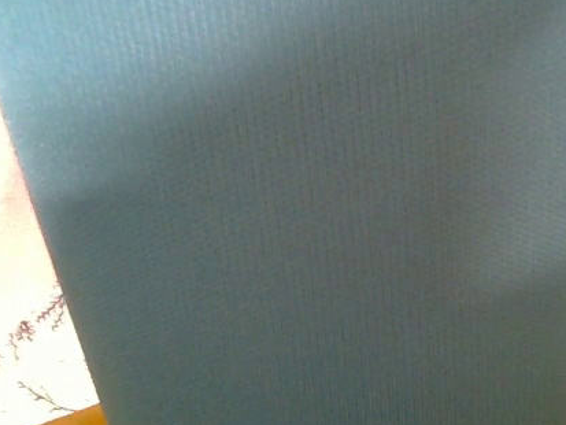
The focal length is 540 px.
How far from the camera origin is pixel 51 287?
21.5 centimetres

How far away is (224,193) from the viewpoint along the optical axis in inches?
2.14

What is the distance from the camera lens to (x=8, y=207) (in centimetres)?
21.7

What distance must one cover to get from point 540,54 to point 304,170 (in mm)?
26

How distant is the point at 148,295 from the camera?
58 mm

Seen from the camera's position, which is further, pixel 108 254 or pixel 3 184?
pixel 3 184

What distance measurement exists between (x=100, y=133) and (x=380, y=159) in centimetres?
2.7

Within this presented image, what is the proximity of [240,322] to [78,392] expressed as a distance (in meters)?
0.186

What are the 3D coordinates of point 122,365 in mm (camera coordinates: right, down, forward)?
(-18, 17, 61)

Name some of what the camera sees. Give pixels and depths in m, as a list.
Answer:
- pencil case [310, 156]: 0.053 m

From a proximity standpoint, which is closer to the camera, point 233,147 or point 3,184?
point 233,147

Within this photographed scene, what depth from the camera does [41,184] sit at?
0.056 metres

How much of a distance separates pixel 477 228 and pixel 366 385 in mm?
21

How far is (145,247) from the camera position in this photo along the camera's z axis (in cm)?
5.7

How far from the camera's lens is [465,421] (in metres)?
0.059

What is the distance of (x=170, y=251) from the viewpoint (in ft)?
0.185

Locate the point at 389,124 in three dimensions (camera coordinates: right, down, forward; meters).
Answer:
(0.011, -0.009, 0.052)
